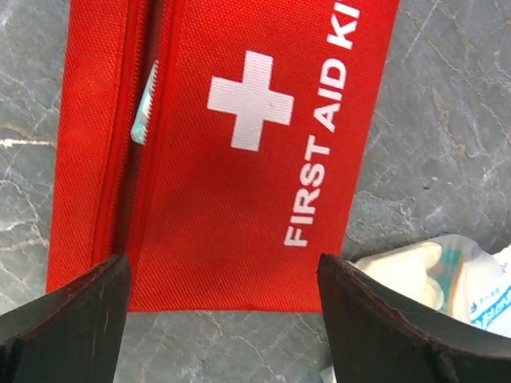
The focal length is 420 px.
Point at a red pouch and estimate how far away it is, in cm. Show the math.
Position in the image: (219, 203)
Edge pixels: (60, 130), (362, 155)
Span in the image = sqrt((362 - 60)^2 + (155 - 130)^2) = 303 px
Physical span ≈ 12.9 cm
Depth = focal length * physical span / span in the image = 420 * 12.9 / 303 = 17.9 cm
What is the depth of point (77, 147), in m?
0.155
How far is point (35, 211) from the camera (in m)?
0.166
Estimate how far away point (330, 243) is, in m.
0.196
